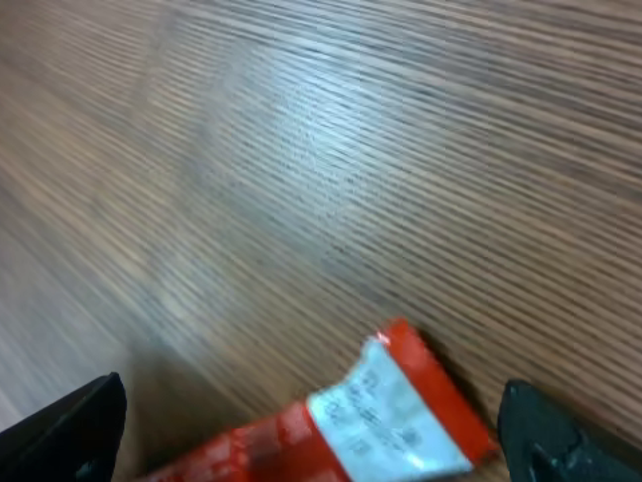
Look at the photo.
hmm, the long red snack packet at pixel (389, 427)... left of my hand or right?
Right.
